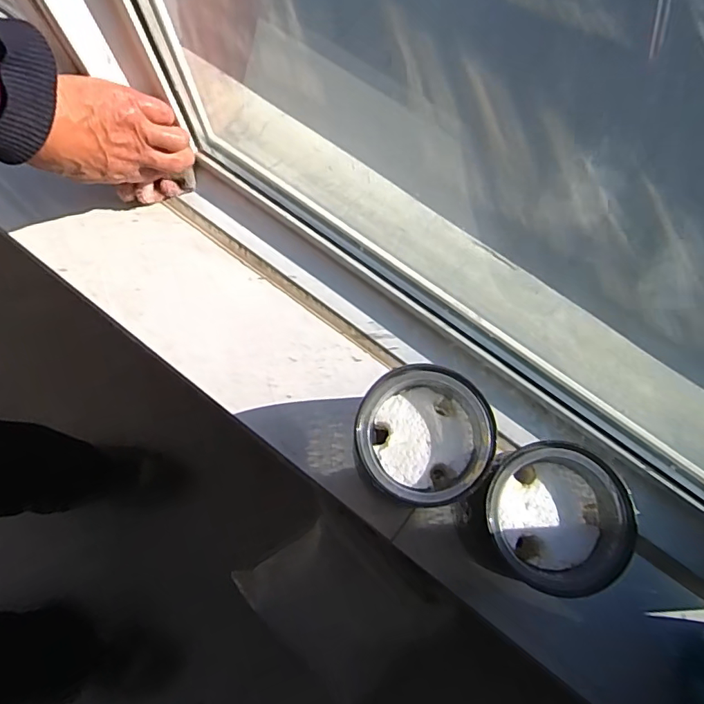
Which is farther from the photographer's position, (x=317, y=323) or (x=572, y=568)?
(x=317, y=323)

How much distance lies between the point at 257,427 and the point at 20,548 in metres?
0.81

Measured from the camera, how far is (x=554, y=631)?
439mm

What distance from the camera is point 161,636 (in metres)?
0.87

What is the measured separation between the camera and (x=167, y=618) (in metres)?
0.89

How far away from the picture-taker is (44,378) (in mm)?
1089

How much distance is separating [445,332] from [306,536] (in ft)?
2.05

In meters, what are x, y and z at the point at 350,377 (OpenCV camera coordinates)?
(-0.002, 0.025, 0.508)

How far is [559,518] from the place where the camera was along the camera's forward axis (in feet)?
1.24

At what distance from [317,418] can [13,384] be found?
35.14 inches

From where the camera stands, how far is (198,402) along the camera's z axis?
1.07 metres

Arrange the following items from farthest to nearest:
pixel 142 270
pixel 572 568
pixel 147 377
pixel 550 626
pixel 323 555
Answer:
pixel 147 377 → pixel 323 555 → pixel 142 270 → pixel 550 626 → pixel 572 568

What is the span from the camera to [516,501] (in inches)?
15.03

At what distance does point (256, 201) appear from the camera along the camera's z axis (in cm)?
54.4

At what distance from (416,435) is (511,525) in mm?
94

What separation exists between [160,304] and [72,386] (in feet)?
2.27

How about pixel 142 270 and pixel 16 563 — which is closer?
pixel 142 270

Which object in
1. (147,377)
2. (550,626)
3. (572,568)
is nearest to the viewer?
(572,568)

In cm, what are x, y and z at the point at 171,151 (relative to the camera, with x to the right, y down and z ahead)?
(-17.1, -19.0, 48.0)

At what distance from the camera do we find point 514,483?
0.39m

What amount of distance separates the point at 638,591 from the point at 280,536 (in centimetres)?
66.4

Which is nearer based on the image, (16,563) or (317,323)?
(317,323)

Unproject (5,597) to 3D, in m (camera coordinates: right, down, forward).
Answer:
(-0.638, 0.451, 0.936)
